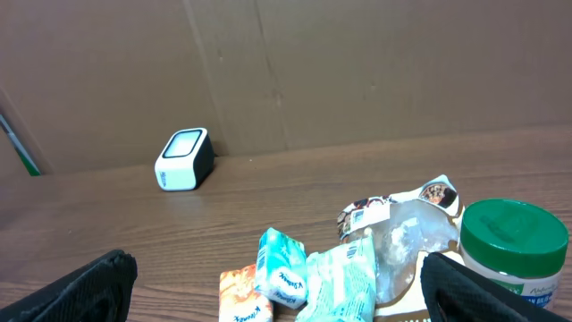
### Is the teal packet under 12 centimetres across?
Yep

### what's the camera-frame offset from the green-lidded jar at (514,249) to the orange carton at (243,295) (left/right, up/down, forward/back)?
Left: 20.4 centimetres, down: 7.0 centimetres and forward: 8.0 centimetres

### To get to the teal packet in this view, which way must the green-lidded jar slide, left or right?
Left

